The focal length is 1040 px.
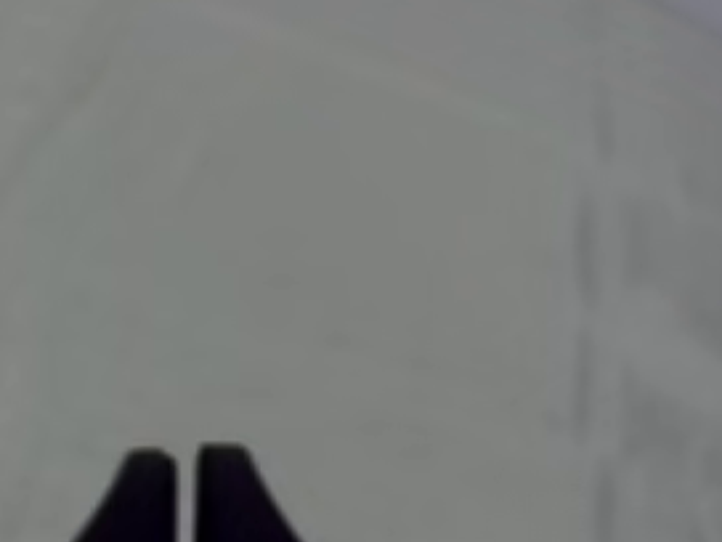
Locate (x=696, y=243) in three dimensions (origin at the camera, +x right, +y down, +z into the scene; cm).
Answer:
(15.8, -1.3, 46.7)

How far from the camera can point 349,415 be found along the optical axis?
33.8 centimetres

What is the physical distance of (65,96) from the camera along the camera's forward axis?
40.3cm

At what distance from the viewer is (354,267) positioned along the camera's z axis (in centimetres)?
38.6

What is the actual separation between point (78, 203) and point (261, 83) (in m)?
0.115

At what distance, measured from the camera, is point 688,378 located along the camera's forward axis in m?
0.403

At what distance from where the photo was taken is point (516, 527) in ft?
1.072

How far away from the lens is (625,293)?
427 millimetres

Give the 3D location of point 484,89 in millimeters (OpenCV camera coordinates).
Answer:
(61, -88, 498)

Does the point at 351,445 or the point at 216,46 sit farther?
the point at 216,46

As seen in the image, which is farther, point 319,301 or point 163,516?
point 319,301

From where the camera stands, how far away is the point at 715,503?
1.181 feet

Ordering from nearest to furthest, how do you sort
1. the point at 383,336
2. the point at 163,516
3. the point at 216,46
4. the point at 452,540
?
the point at 163,516 < the point at 452,540 < the point at 383,336 < the point at 216,46

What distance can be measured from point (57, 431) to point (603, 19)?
0.424 meters

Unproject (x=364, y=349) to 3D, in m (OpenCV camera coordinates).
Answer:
(0.001, 0.027, 0.359)

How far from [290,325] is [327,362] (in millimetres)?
19

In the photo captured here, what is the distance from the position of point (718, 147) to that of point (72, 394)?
37.8 centimetres

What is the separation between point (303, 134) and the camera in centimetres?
42.9

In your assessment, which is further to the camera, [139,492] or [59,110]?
[59,110]

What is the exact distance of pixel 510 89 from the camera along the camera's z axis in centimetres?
50.5

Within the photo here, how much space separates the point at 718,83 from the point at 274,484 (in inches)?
15.90

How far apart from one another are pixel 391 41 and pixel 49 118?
0.184 m

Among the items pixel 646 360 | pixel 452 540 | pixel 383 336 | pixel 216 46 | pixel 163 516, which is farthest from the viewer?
pixel 216 46
